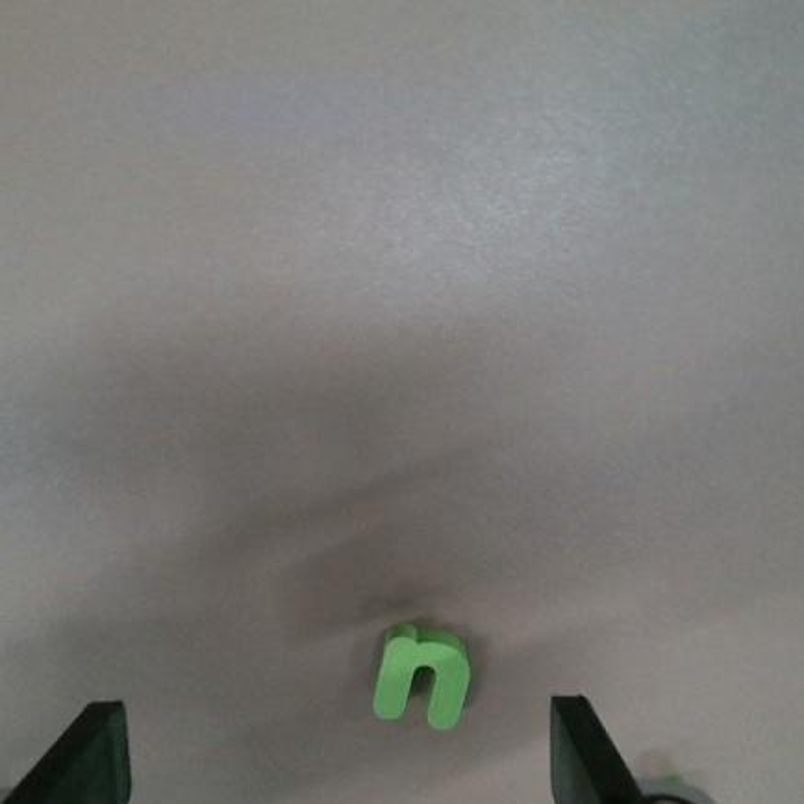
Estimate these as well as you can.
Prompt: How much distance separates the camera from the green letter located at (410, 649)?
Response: Approximately 18.7 centimeters.

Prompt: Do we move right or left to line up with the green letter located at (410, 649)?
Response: right

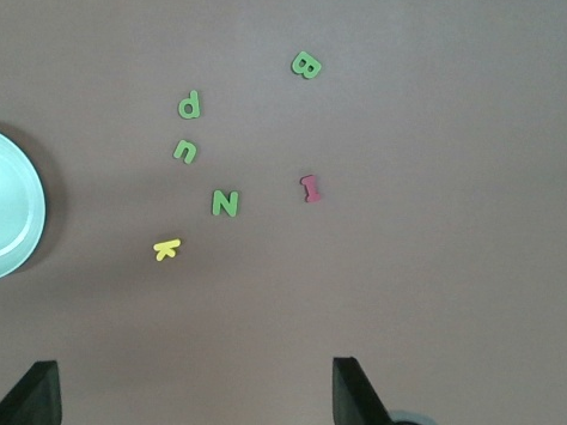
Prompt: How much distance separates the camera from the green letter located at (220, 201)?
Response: Approximately 57.5 centimeters.

